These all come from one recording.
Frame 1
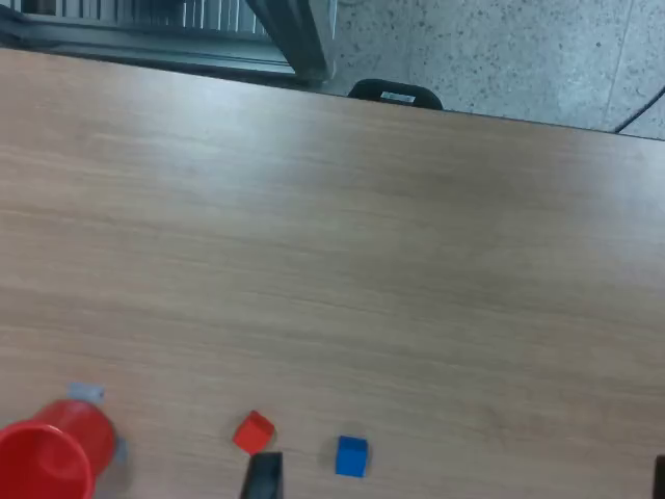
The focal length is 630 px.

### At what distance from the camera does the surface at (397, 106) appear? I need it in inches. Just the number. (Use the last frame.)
21.5

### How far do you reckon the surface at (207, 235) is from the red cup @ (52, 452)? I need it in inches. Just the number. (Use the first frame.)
10.0

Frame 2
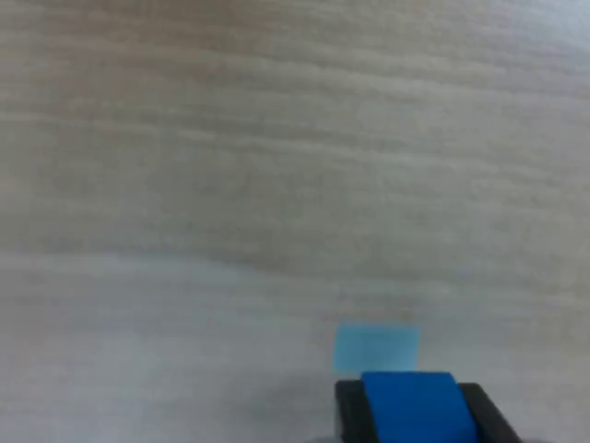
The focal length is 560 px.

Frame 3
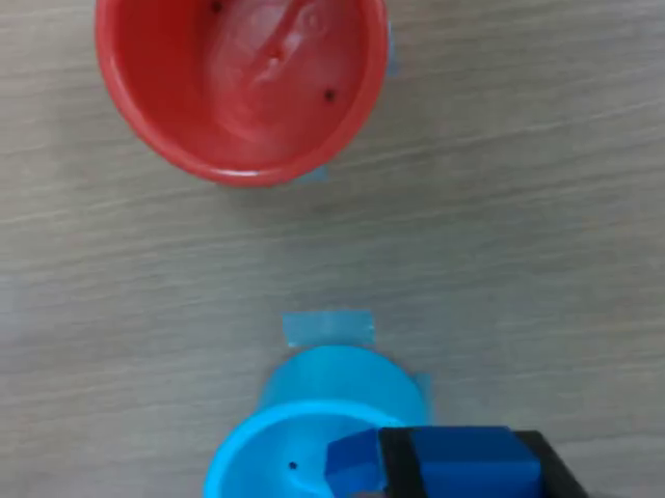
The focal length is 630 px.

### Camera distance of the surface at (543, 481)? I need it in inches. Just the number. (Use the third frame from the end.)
23.4

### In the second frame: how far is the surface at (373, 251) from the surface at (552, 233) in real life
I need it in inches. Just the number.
2.2

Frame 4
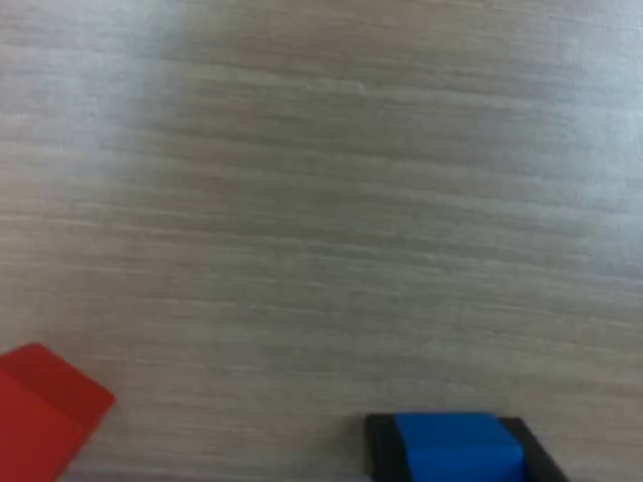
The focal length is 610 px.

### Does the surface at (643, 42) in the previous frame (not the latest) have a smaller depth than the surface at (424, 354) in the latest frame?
No.

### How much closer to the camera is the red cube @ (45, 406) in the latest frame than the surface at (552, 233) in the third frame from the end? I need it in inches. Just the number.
1.6

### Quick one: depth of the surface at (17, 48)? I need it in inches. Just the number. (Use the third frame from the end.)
5.7

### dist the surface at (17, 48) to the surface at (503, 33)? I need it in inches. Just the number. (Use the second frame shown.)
5.0

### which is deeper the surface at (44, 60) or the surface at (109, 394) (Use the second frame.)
surface at (109, 394)

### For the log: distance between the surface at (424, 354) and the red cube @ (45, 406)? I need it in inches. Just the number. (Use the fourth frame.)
3.6

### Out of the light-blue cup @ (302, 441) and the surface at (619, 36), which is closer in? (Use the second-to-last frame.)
surface at (619, 36)

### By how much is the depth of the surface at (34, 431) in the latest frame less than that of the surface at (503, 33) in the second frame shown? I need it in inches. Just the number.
0.8

